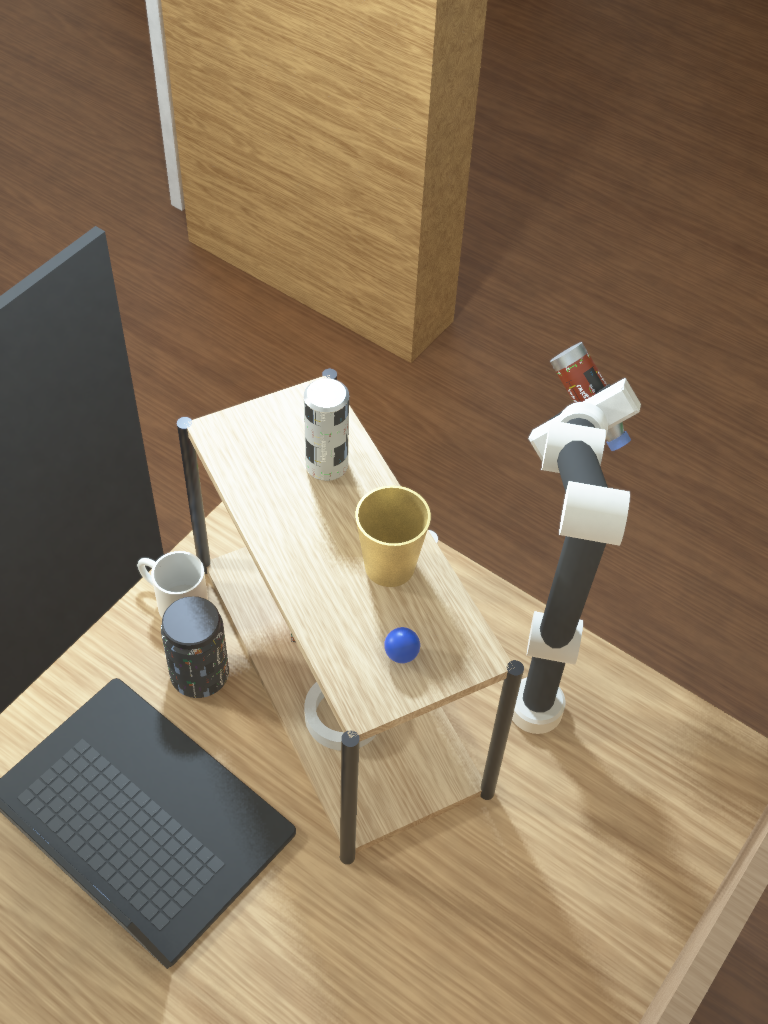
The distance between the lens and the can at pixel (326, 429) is 4.9 ft.
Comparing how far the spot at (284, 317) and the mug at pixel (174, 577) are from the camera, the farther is the spot at (284, 317).
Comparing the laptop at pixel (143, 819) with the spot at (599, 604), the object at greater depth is the spot at (599, 604).
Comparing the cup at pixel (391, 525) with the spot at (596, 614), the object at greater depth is the spot at (596, 614).
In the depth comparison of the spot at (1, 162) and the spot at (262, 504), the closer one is the spot at (262, 504).
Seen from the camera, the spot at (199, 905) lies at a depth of 5.1 ft.
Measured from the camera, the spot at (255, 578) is 6.1 ft away.
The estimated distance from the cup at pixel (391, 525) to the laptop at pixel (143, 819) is 1.7 ft.
